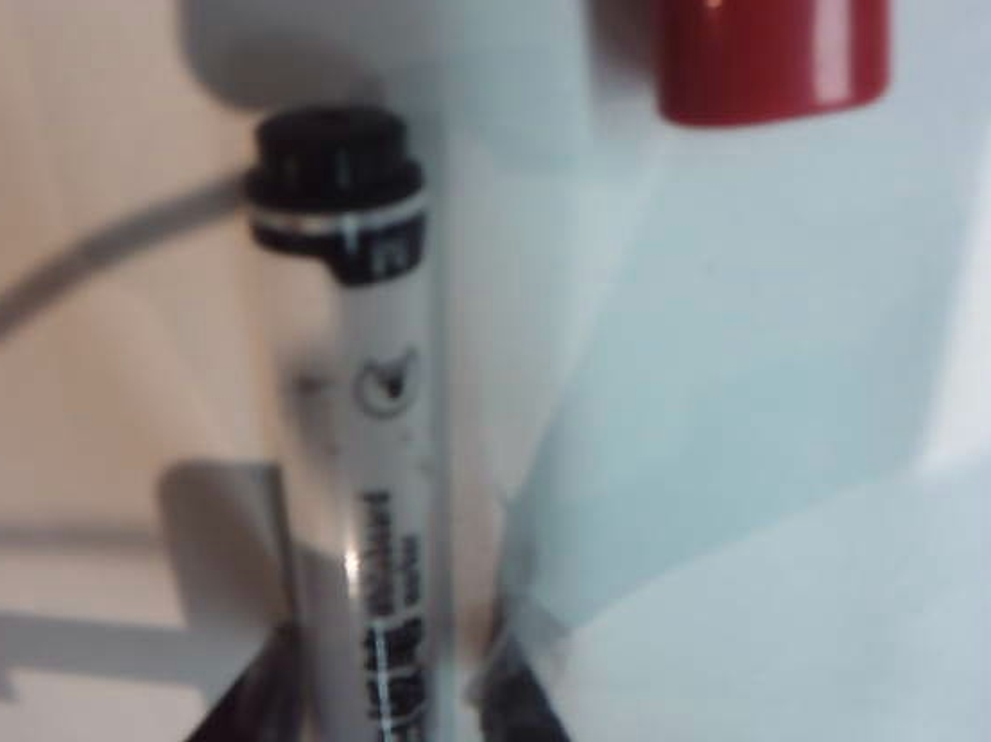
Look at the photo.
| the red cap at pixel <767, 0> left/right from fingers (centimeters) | 3 to the right |
